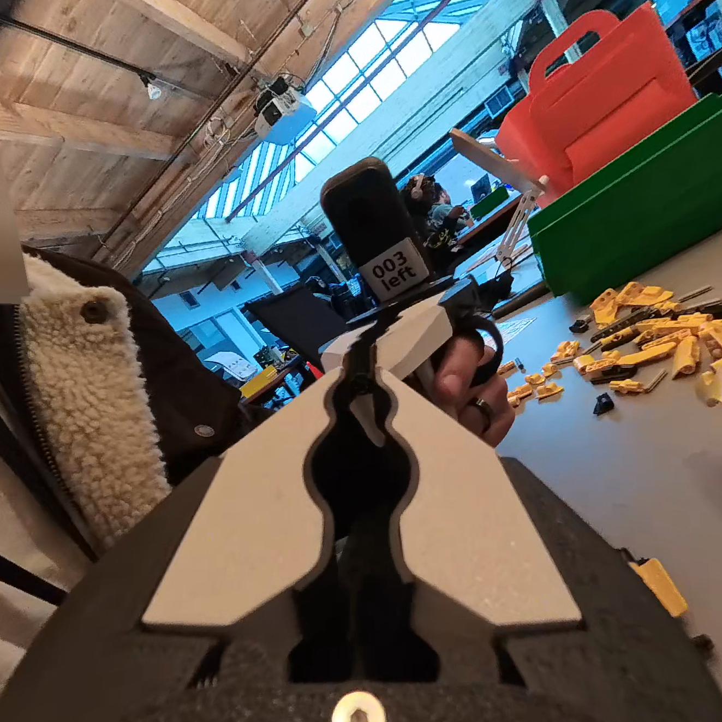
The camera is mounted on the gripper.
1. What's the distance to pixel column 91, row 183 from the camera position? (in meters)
Approximately 4.783 m
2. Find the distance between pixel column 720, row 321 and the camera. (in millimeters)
Approximately 306 mm
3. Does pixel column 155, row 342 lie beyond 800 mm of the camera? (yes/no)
No
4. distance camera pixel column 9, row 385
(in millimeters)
Approximately 245 mm
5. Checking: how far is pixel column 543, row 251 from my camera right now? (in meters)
Approximately 0.506 m
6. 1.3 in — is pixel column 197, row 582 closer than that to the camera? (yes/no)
No
